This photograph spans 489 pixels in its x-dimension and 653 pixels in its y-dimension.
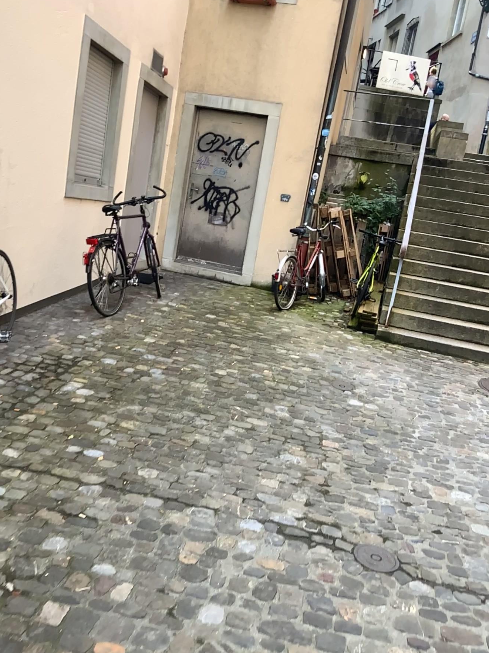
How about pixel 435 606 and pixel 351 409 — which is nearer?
pixel 435 606

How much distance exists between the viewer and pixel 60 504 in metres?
2.57

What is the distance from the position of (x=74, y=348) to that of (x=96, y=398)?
3.01 ft

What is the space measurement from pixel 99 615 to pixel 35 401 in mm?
1779

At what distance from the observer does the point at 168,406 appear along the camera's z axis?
12.3 ft

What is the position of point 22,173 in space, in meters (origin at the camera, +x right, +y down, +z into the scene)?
(-1.71, -1.17, 4.50)

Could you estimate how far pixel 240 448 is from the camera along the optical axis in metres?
3.33

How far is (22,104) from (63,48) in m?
0.76

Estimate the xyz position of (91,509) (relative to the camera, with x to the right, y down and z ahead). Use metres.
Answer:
(-0.66, 0.79, 2.56)

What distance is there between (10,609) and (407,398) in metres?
3.25

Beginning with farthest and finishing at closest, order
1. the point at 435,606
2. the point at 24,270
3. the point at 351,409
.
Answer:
the point at 24,270 > the point at 351,409 > the point at 435,606

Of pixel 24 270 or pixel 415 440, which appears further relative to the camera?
pixel 24 270

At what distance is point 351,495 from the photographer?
2.97 m

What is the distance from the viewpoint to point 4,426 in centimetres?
318

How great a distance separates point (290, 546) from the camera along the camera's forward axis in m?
2.49

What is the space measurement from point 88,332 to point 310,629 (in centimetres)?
339

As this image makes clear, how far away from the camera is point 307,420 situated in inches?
152

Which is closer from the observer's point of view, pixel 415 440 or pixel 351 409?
pixel 415 440

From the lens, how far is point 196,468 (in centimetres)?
303

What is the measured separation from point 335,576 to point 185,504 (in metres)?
0.73

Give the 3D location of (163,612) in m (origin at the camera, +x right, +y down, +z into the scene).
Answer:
(-0.28, 0.98, 2.05)

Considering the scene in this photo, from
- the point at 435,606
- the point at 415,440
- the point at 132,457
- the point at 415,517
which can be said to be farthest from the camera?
the point at 415,440

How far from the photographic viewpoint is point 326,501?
2880 mm
